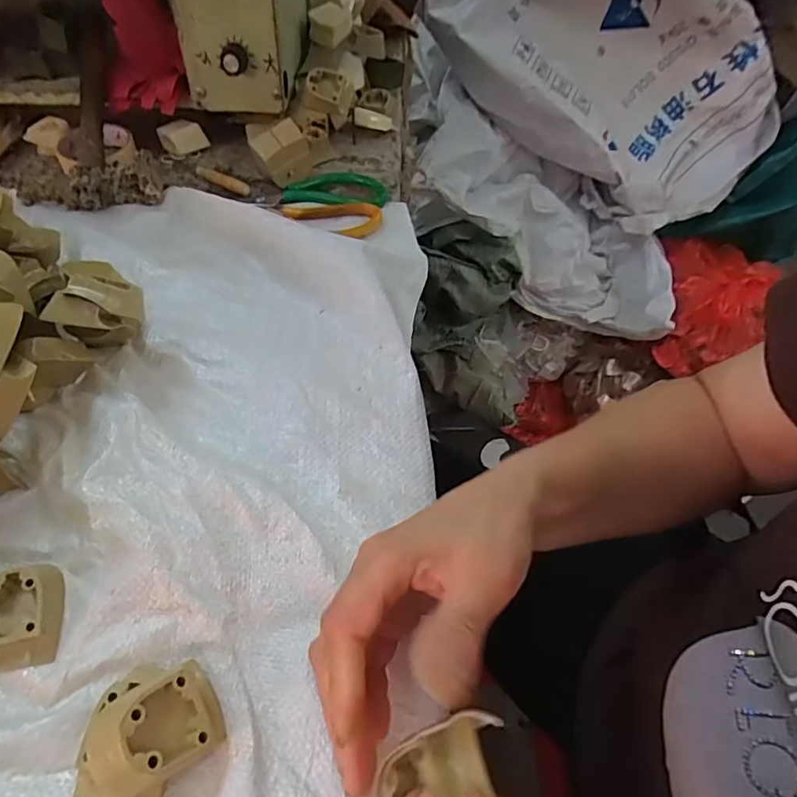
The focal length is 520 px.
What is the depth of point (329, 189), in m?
0.51
